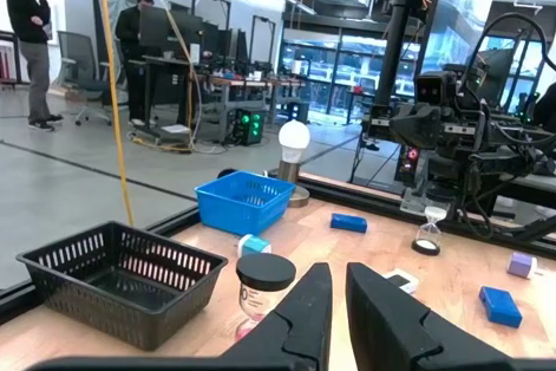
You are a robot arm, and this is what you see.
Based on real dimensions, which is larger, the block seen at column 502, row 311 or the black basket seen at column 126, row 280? The black basket
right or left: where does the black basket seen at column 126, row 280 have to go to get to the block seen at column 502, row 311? Right
